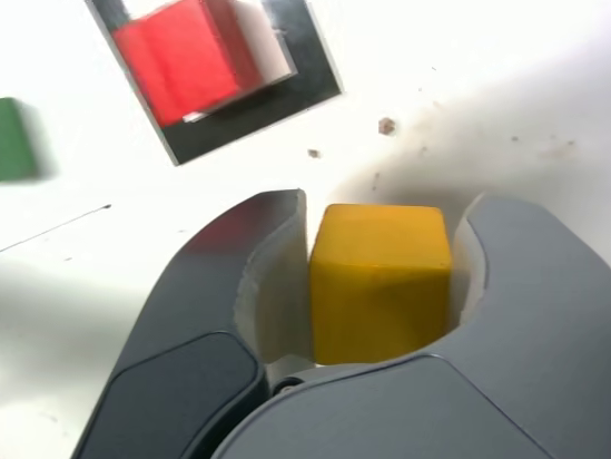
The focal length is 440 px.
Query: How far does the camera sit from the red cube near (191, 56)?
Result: 172 mm
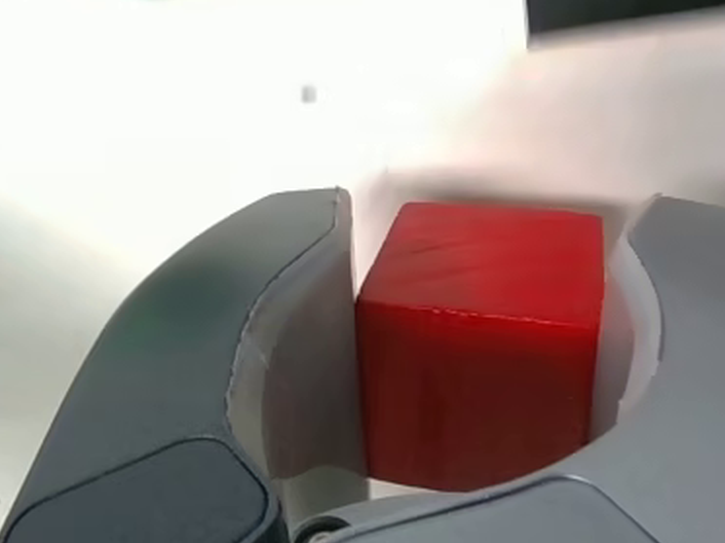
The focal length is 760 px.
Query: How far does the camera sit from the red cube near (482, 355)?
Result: 123 mm
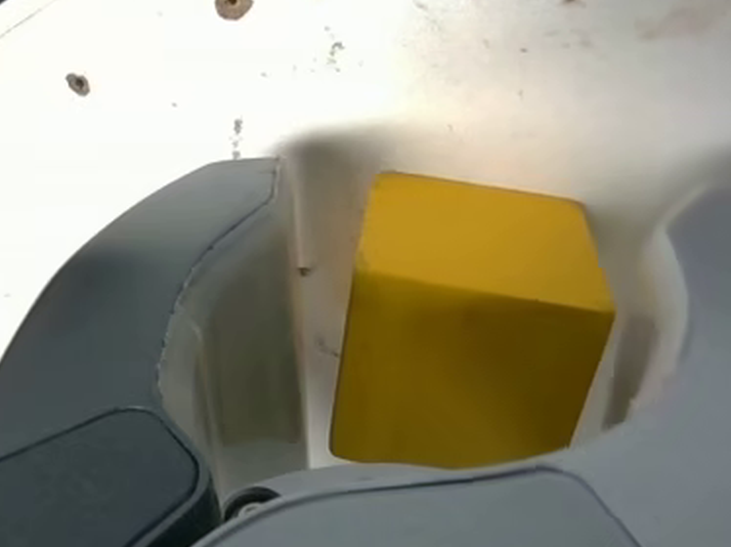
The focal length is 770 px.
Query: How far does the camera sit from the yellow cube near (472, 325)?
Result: 119 mm
